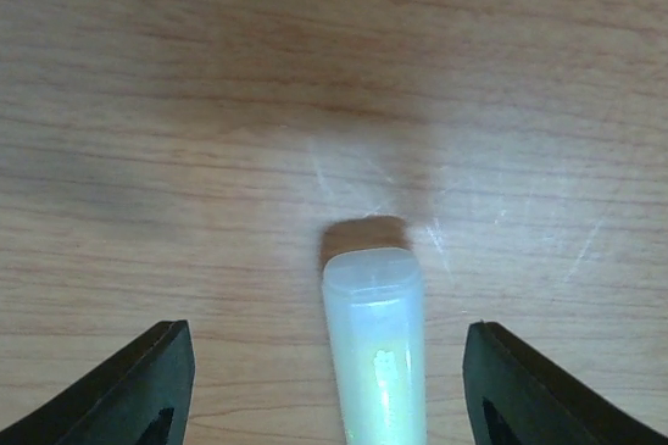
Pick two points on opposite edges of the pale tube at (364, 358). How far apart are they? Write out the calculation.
Physical span ≈ 2.2 cm
Opposite edges: (332, 360), (423, 357)
Span in the image = √((423 - 332)² + (360 - 357)²) = 91 px
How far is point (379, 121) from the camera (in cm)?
9.8
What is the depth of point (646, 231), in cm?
11.6
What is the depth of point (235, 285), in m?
0.117
